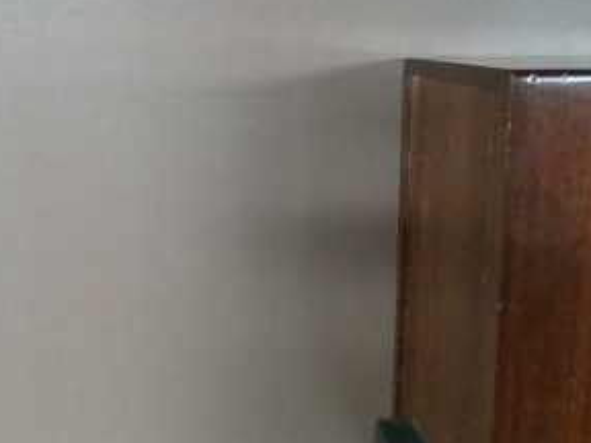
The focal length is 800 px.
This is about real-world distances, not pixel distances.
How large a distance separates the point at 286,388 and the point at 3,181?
0.270m

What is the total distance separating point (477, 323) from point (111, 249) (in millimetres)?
283

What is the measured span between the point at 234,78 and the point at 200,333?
0.196 meters

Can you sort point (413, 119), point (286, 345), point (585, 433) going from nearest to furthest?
point (585, 433)
point (413, 119)
point (286, 345)

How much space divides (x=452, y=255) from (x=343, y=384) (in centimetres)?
19.7

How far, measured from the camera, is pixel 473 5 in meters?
0.581

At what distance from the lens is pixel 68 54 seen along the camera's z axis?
55.9 cm

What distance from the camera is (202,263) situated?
1.982 ft

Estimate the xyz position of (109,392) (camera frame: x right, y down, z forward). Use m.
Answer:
(-0.146, 0.134, 0.620)

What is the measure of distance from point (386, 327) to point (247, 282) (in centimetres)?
11.2

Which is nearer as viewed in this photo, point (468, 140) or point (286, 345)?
point (468, 140)

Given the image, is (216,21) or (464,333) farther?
(216,21)

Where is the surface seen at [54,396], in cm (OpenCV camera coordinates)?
(-19.0, 13.8, 61.6)

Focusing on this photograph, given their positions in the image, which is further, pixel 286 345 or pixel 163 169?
pixel 286 345

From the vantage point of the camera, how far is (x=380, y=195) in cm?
60.6

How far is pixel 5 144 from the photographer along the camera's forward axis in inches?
22.38

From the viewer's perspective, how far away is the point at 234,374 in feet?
2.055

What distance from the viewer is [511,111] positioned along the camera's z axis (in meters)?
0.387

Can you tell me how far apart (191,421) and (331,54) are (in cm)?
30.3

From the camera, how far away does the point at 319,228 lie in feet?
1.991

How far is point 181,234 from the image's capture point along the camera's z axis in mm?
598

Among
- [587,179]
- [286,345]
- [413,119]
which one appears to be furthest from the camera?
[286,345]

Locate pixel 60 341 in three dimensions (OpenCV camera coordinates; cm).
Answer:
(-18.2, 9.3, 60.7)
